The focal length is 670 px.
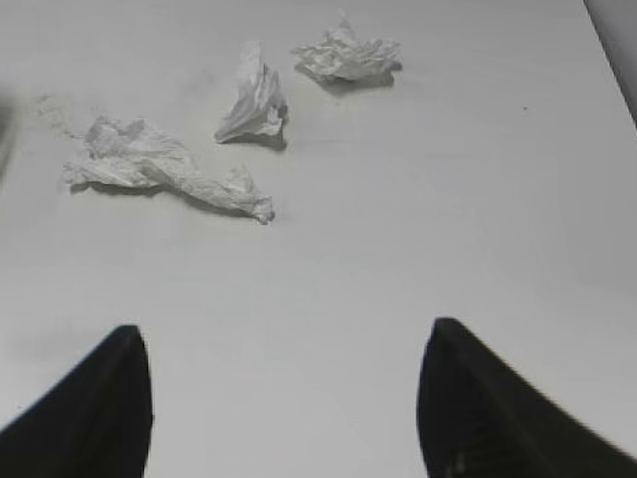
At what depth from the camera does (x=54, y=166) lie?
1.362ft

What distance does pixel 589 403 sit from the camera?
362mm

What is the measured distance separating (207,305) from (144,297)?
3.4 cm

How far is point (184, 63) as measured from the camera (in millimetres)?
496

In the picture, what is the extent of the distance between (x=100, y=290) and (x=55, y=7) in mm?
271

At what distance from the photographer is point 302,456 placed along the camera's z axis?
322mm

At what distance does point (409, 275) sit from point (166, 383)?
153 millimetres

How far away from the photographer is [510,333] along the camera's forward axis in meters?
0.384

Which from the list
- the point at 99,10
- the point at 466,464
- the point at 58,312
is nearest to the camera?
the point at 466,464

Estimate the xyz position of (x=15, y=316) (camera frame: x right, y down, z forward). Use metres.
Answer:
(-0.157, 0.040, 0.347)

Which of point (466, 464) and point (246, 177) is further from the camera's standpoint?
point (246, 177)

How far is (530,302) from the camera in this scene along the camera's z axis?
399 millimetres

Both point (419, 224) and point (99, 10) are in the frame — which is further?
point (99, 10)

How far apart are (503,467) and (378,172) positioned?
0.375 m

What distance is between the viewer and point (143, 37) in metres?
0.509

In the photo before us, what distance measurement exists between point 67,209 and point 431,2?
0.368m

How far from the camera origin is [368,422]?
1.107 feet

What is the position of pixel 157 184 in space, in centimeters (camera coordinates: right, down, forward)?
(-10.1, -3.4, 41.8)

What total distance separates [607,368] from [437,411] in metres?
0.304

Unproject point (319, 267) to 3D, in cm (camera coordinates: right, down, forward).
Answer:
(0.0, 1.6, 39.4)

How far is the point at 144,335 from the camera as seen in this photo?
350 millimetres

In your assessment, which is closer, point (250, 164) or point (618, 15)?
point (250, 164)

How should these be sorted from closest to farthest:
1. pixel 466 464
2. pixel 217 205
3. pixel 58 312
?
pixel 466 464, pixel 58 312, pixel 217 205
